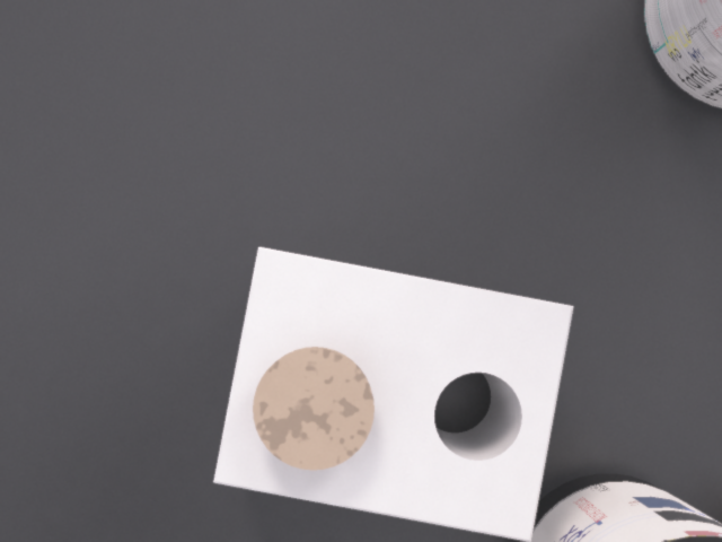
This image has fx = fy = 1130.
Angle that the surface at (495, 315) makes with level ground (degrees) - 0 degrees
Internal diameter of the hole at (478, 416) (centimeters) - 1.9 centimetres
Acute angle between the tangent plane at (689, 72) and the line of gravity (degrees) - 0 degrees
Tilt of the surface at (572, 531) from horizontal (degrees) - 90 degrees
